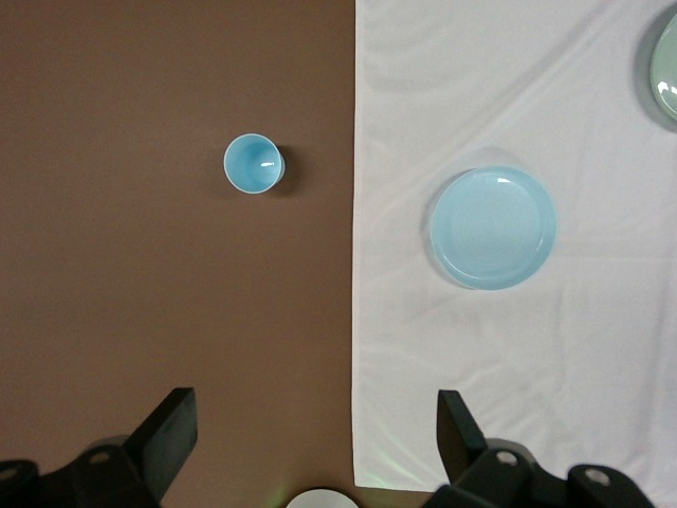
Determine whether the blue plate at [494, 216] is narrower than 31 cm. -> Yes
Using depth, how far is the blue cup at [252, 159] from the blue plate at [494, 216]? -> Straight line: 36.6 cm.
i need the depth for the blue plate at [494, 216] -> Its depth is about 61.1 cm.
